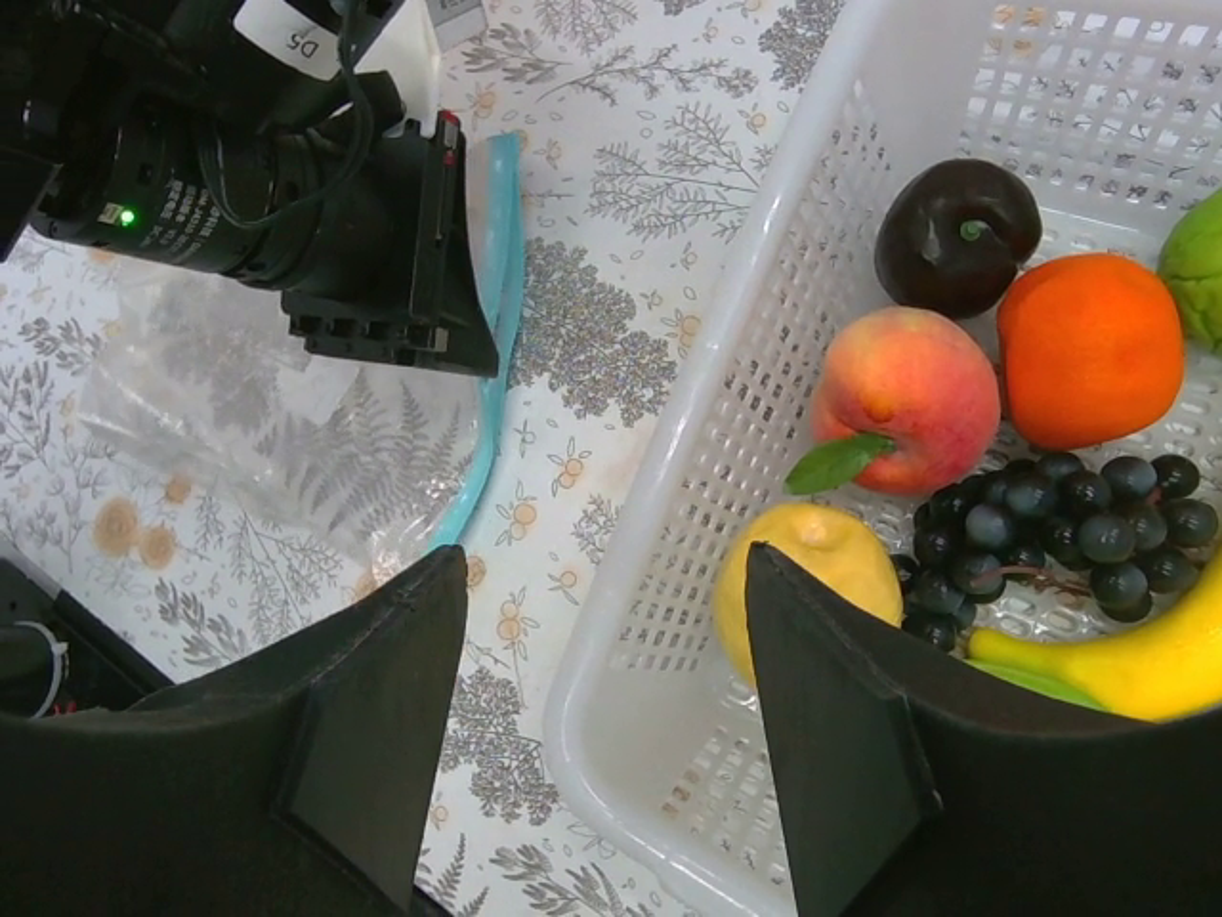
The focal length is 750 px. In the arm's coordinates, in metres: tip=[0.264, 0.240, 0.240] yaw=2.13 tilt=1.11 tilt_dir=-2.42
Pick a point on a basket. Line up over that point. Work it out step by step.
Basket: pixel (1093, 96)
Spot straight below the gripper: (761, 602)
Gap right in the picture ≈ 0.146 m
Gap up in the picture ≈ 0.188 m
Picture right, in the arm's axes = (cos(yaw), sin(yaw)) = (cos(2.13), sin(2.13)) = (-0.531, 0.848)
Picture up, in the arm's axes = (-sin(yaw), cos(yaw)) = (-0.848, -0.531)
Move = gap right * picture right + gap up * picture up = 0.146 * (-0.531, 0.848) + 0.188 * (-0.848, -0.531) = (-0.237, 0.024) m
Goal = tip + move = (0.264, 0.240) + (-0.237, 0.024) = (0.027, 0.264) m
Distance to move = sqrt((-0.237)^2 + 0.024^2) = 0.238 m
Lined up already (within 0.02 m)? 0.238 >= 0.02, so no
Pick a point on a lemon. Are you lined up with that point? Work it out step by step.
Lemon: pixel (829, 543)
Spot straight below the gripper: (761, 602)
Gap right in the picture ≈ 0.037 m
Gap up in the picture ≈ 0.019 m
Picture right, in the arm's axes = (cos(yaw), sin(yaw)) = (cos(2.13), sin(2.13)) = (-0.531, 0.848)
Picture up, in the arm's axes = (-sin(yaw), cos(yaw)) = (-0.848, -0.531)
Move = gap right * picture right + gap up * picture up = 0.037 * (-0.531, 0.848) + 0.019 * (-0.848, -0.531) = (-0.036, 0.021) m
Goal = tip + move = (0.264, 0.240) + (-0.036, 0.021) = (0.228, 0.261) m
Distance to move = sqrt((-0.036)^2 + 0.021^2) = 0.042 m
Lined up (within 0.02 m)? 0.042 >= 0.02, so no
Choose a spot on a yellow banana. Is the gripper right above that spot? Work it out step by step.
Yellow banana: pixel (1156, 669)
Spot straight below the gripper: (761, 602)
Gap right in the picture ≈ 0.146 m
Gap up in the picture ≈ -0.028 m
Picture right, in the arm's axes = (cos(yaw), sin(yaw)) = (cos(2.13), sin(2.13)) = (-0.531, 0.848)
Picture up, in the arm's axes = (-sin(yaw), cos(yaw)) = (-0.848, -0.531)
Move = gap right * picture right + gap up * picture up = 0.146 * (-0.531, 0.848) + (-0.028) * (-0.848, -0.531) = (-0.054, 0.139) m
Goal = tip + move = (0.264, 0.240) + (-0.054, 0.139) = (0.210, 0.379) m
Distance to move = sqrt((-0.054)^2 + 0.139^2) = 0.149 m
Lined up (within 0.02 m)? 0.149 >= 0.02, so no
